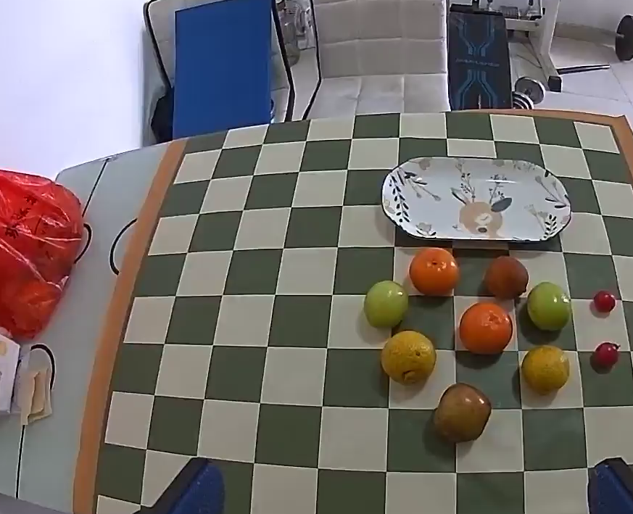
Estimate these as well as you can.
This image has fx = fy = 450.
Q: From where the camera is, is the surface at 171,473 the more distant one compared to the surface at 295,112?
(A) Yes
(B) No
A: (B)
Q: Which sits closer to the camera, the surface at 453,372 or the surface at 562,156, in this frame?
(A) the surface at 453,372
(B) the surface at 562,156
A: (A)
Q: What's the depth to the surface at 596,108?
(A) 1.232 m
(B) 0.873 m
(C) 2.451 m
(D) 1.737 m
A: (D)
